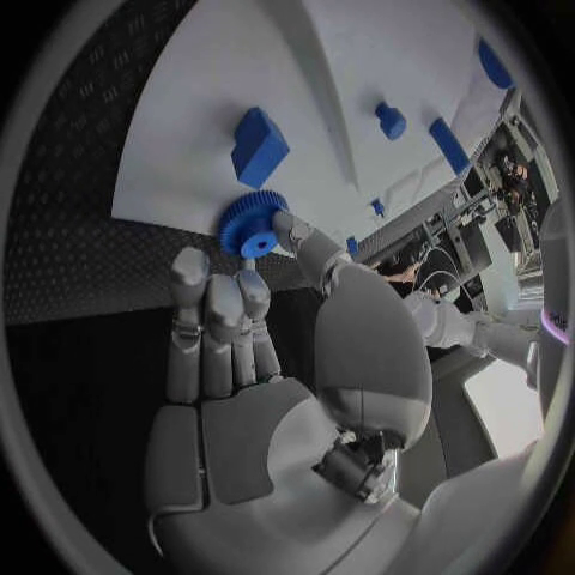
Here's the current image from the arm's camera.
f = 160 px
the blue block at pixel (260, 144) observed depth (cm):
5
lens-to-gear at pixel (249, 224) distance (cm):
11
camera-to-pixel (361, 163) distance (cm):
11
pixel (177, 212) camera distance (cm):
9
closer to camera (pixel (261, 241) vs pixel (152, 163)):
pixel (152, 163)
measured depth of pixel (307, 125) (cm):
7
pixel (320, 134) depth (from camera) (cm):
8
